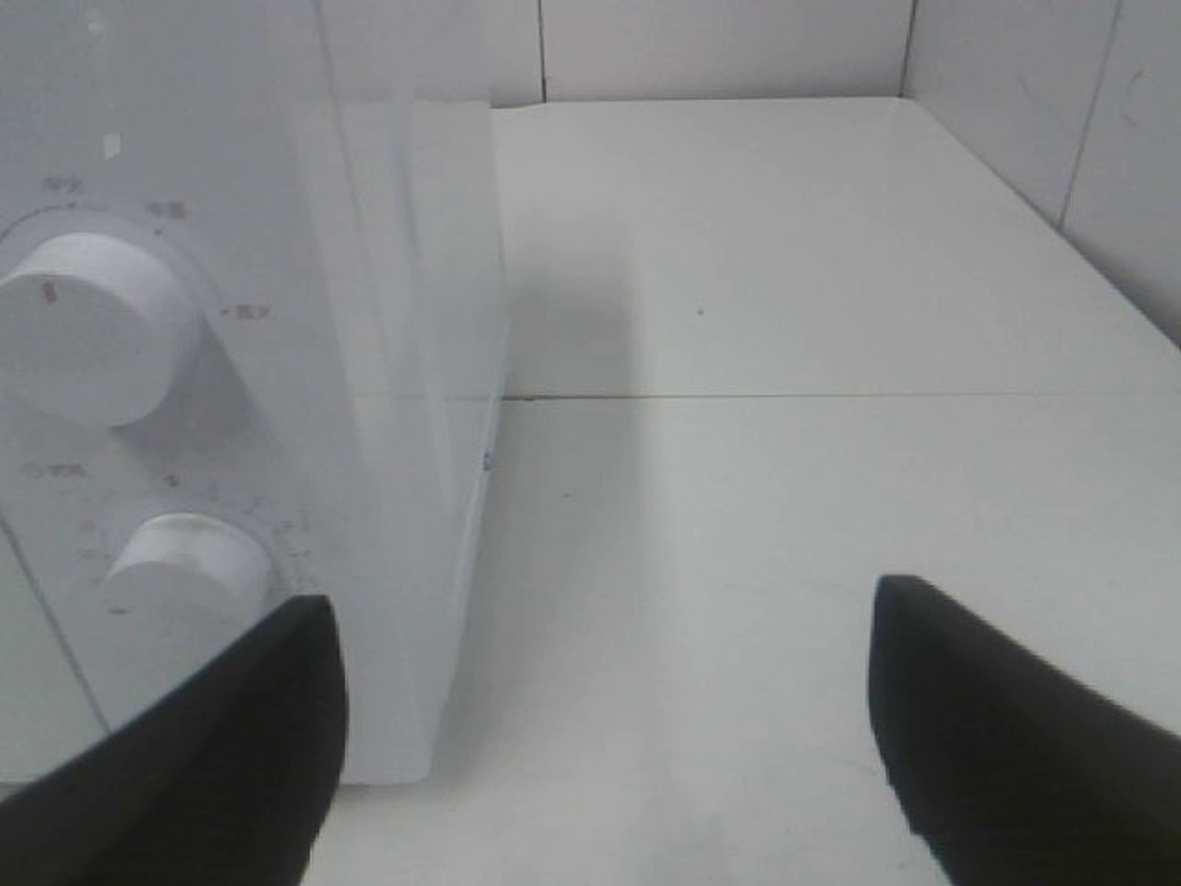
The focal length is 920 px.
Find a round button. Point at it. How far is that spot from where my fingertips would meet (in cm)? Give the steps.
Where the fingertips would meet: pixel (592, 648), depth ~ 12.0 cm
Round button: pixel (100, 323), depth ~ 18.3 cm
Forward = object depth - fingertip depth = 18.3 - 12.0 = 6.3 cm
Right of the fingertips ~ -9.6 cm
Down from the fingertips ~ -4.8 cm
Total distance = sqrt(forward**2 + right**2 + down**2) = sqrt(6.3**2 + (-9.6)**2 + (-4.8)**2) = 12.4 cm
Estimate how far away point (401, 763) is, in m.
0.283
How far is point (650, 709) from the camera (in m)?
0.326
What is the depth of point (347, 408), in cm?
21.2
